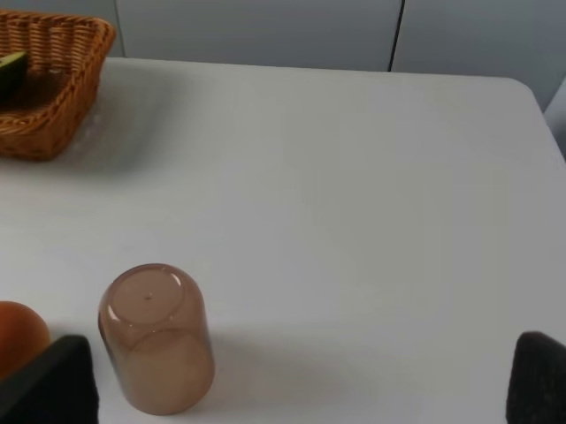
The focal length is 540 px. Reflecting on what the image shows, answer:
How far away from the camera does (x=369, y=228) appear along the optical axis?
495 millimetres

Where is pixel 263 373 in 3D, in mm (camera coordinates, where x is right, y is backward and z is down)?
(-16, -394, 117)

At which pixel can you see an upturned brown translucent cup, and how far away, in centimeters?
[157, 337], 30.7 centimeters

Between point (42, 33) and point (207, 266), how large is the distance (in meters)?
0.352

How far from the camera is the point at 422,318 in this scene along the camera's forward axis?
16.99 inches

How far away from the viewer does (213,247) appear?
472 mm

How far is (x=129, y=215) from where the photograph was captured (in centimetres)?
49.6

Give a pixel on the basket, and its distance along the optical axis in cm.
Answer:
[53,79], 61.6 cm

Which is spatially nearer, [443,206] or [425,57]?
[443,206]

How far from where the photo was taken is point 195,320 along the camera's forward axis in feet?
1.050

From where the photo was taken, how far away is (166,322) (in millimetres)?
309

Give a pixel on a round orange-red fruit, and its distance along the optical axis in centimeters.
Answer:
(16, 331), 36.1 centimeters

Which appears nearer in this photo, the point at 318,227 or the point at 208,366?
the point at 208,366

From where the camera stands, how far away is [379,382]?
392 mm

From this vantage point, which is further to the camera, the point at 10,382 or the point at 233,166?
the point at 233,166

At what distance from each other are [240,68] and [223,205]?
0.235 metres

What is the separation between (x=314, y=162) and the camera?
1.822 feet

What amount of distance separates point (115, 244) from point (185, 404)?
17.0cm

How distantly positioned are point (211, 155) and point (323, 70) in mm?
207

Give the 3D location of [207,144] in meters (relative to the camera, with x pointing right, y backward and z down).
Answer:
(-0.082, -0.568, -0.073)
